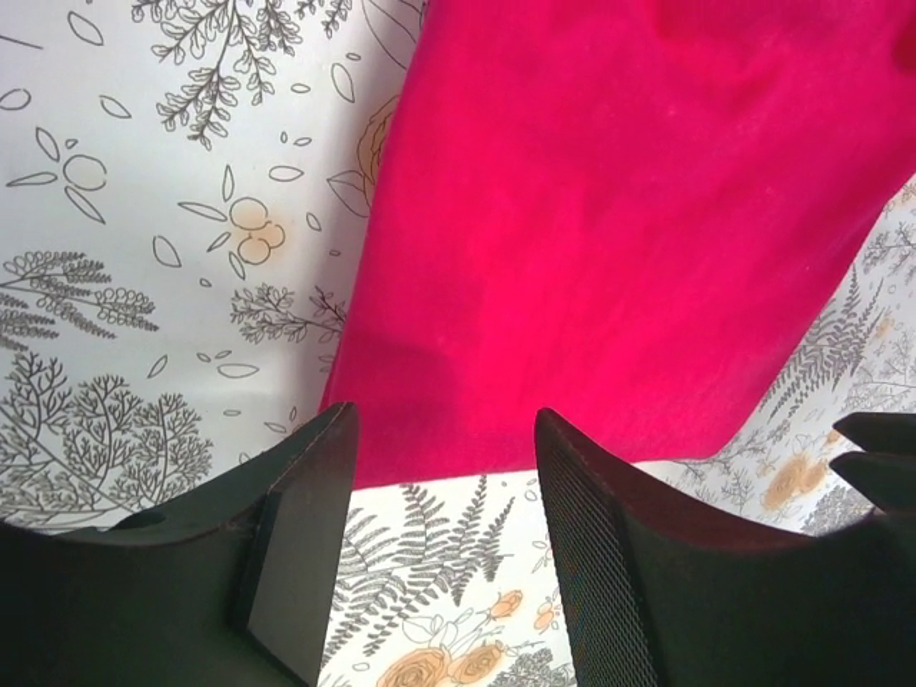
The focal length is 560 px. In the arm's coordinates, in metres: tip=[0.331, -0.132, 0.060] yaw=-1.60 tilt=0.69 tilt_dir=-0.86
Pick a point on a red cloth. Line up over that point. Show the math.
Red cloth: pixel (631, 192)
Going straight down, the gripper lands at: (400, 379)
Error right in the image: about 0.085 m
Error up in the image: about 0.048 m
Image right, in the arm's axes = (cos(yaw), sin(yaw)) = (cos(-1.60), sin(-1.60)) = (-0.029, -1.000)
Image up, in the arm's axes = (-sin(yaw), cos(yaw)) = (1.000, -0.029)
Move = error right * image right + error up * image up = 0.085 * (-0.029, -1.000) + 0.048 * (1.000, -0.029) = (0.046, -0.086) m
New position = tip + move = (0.331, -0.132) + (0.046, -0.086) = (0.377, -0.218) m
Distance to move = sqrt(0.046^2 + (-0.086)^2) = 0.098 m
Lined up already (within 0.02 m)? 0.098 >= 0.02, so no
